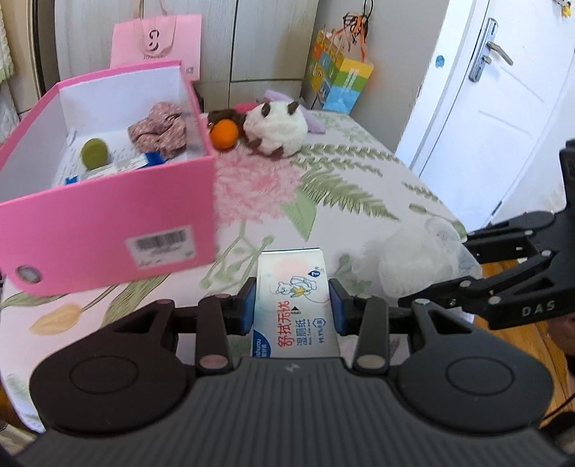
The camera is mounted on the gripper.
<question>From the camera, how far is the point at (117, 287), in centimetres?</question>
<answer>19.2 centimetres.</answer>
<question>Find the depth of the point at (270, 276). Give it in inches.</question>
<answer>6.0 inches.</answer>
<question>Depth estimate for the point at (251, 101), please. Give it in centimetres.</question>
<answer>111.3 centimetres.</answer>
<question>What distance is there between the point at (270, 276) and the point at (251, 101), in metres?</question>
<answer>1.128 metres.</answer>
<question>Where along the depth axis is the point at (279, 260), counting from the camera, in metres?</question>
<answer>0.163 metres.</answer>
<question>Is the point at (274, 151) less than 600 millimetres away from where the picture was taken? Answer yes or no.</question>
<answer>Yes.</answer>
